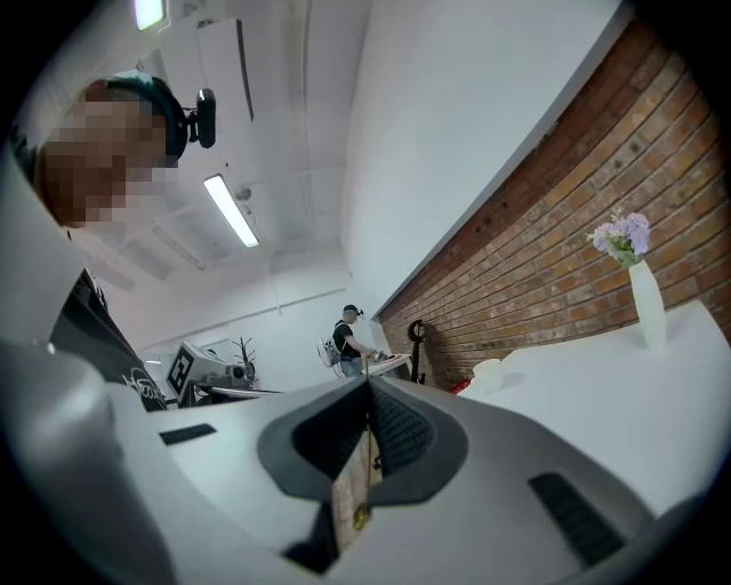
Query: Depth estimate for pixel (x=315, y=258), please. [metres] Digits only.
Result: 3.303
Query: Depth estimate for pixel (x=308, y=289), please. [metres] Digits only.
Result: 3.081
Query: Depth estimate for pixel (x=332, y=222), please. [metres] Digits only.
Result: 2.924
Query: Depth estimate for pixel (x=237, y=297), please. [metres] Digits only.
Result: 2.803
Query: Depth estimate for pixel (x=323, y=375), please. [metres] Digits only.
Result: 2.630
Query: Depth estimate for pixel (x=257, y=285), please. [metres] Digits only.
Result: 2.944
